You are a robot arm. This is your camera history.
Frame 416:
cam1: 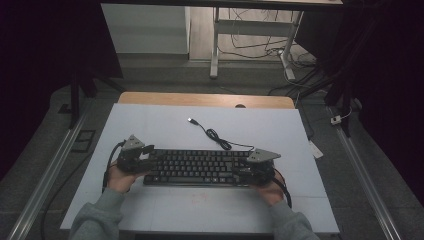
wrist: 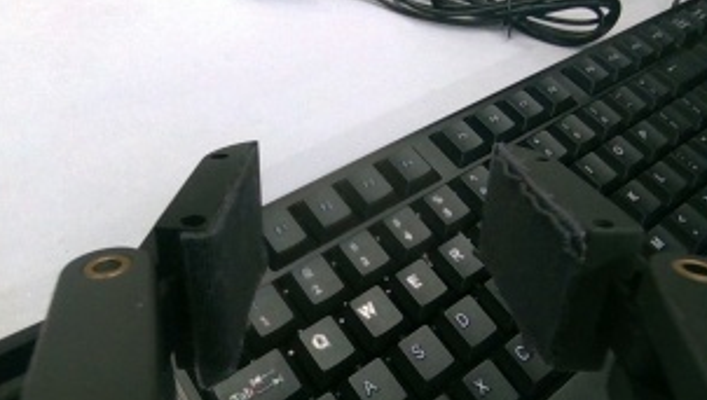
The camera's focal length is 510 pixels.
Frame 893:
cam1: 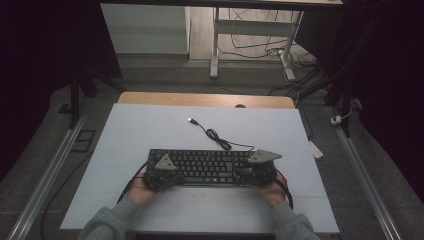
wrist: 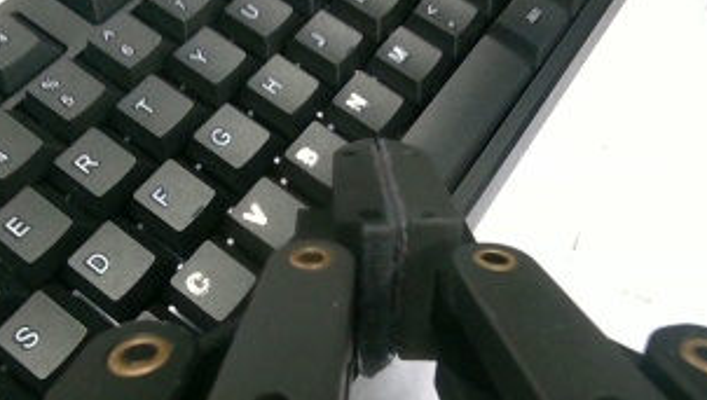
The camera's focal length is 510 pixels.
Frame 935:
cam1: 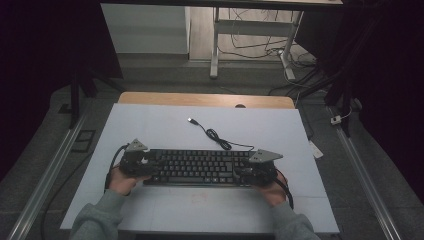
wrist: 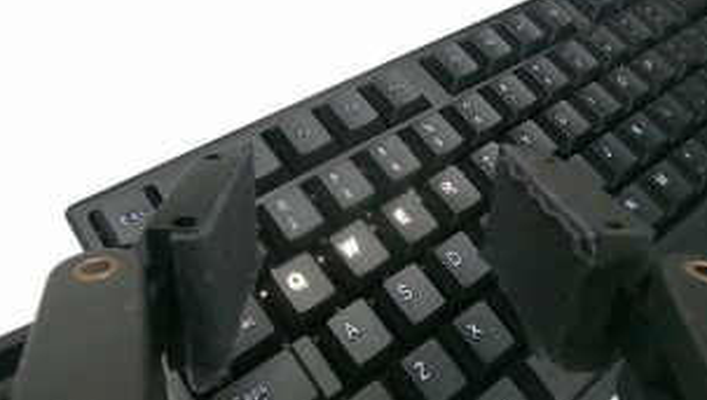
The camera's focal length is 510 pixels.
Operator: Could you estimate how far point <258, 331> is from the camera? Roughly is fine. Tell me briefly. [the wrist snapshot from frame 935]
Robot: Around 12 centimetres.
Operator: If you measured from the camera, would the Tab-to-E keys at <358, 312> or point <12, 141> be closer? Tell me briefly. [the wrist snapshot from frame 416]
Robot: The Tab-to-E keys at <358, 312> is closest.
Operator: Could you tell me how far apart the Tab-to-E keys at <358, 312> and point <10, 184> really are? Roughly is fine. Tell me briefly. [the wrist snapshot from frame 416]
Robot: 14 centimetres or so.
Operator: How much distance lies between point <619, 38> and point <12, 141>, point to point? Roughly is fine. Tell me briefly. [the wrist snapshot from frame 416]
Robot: I get 29 centimetres.
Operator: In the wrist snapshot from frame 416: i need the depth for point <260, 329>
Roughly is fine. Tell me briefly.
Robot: 15 centimetres.
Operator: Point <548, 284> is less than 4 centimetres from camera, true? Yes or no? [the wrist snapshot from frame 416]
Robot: No.
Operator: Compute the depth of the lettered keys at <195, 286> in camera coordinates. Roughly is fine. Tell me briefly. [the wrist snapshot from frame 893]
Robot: About 10 centimetres.
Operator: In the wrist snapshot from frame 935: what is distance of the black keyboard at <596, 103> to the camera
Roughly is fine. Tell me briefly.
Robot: Approximately 19 centimetres.
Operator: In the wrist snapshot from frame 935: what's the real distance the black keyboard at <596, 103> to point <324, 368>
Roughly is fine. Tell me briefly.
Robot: ~14 centimetres
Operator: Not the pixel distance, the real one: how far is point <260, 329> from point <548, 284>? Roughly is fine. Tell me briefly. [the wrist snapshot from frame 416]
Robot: ~9 centimetres
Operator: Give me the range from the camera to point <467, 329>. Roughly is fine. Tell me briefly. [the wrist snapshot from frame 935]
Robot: Point <467, 329> sits about 14 centimetres away.
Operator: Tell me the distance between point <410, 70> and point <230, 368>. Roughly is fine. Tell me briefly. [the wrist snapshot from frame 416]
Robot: I'd say 21 centimetres.
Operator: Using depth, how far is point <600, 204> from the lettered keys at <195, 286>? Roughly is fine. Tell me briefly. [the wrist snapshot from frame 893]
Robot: 11 centimetres
